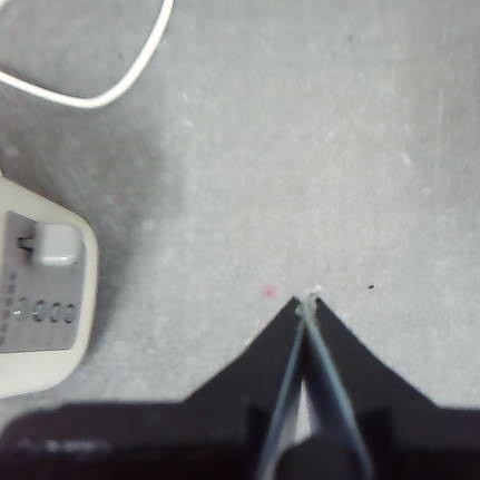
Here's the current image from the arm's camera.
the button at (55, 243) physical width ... 26 mm.
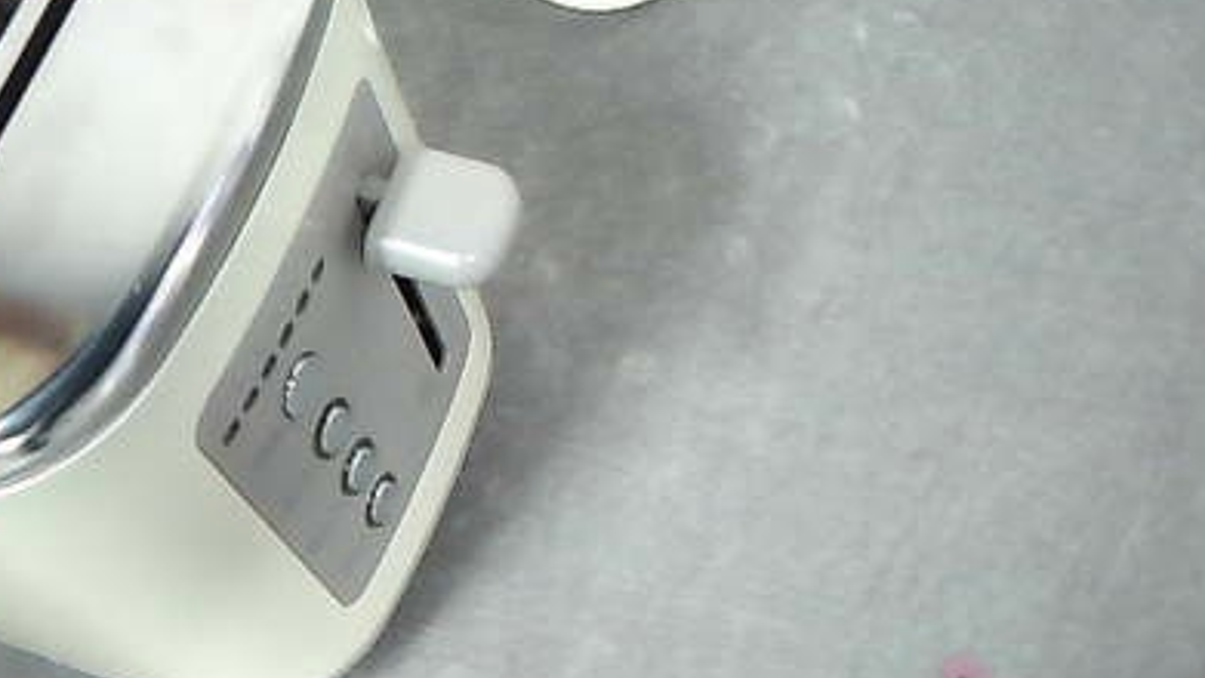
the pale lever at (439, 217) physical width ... 31 mm.
